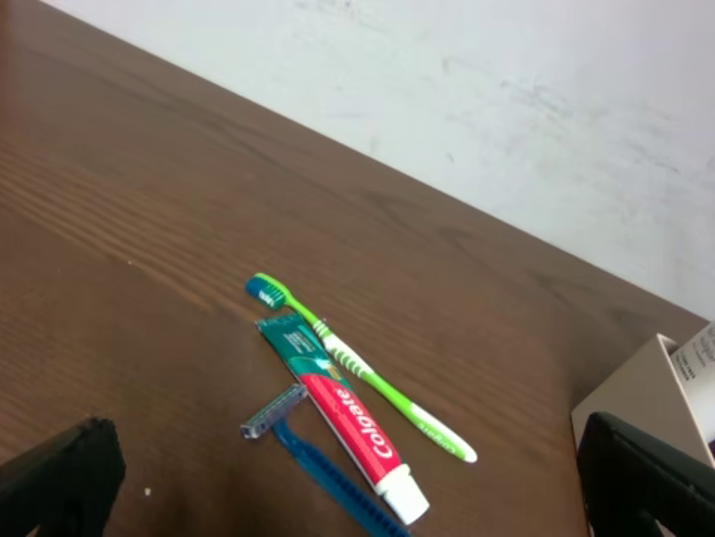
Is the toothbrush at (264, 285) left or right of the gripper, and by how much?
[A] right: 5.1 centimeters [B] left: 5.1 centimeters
B
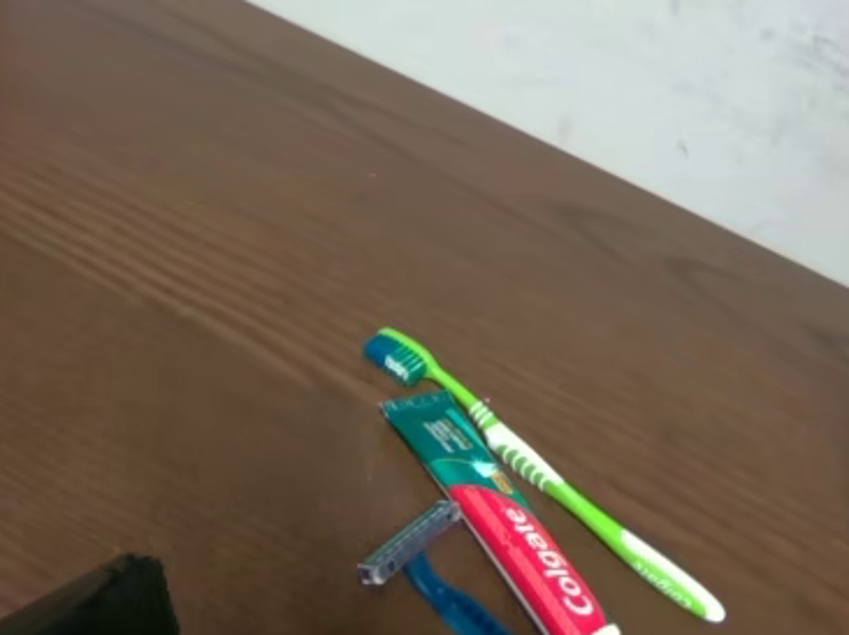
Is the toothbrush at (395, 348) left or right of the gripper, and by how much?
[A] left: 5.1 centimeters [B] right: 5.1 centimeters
A
